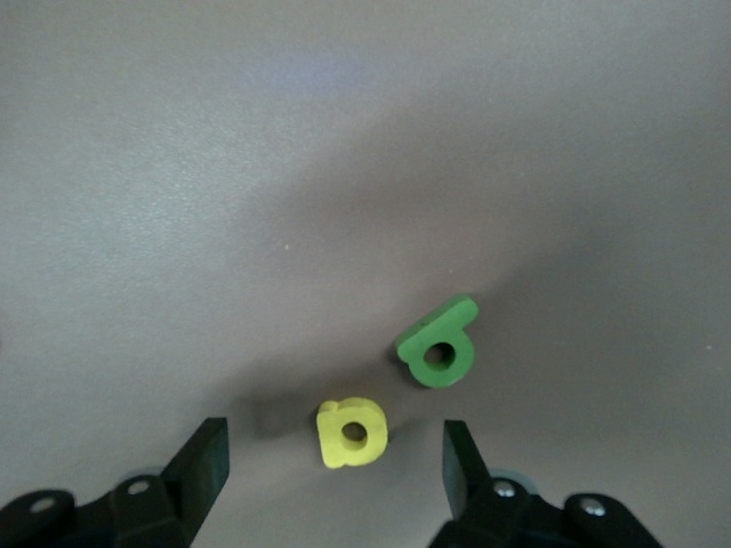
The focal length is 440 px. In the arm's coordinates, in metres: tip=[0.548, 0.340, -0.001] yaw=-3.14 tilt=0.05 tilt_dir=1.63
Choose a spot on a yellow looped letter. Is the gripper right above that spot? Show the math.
Yellow looped letter: pixel (352, 432)
Where the gripper would land: (339, 436)
Gap right in the image: about 0.005 m
Gap up in the image: about -0.001 m
Image right, in the arm's axes = (cos(yaw), sin(yaw)) = (cos(-3.14), sin(-3.14)) = (-1.000, -0.002)
Image up, in the arm's axes = (-sin(yaw), cos(yaw)) = (0.002, -1.000)
Move = gap right * image right + gap up * image up = 0.005 * (-1.000, -0.002) + (-0.001) * (0.002, -1.000) = (-0.005, 0.001) m
Goal = tip + move = (0.548, 0.340) + (-0.005, 0.001) = (0.543, 0.341) m
Length of the move = sqrt((-0.005)^2 + 0.001^2) = 0.005 m
Lined up (within 0.02 m)? 0.005 < 0.02, so yes
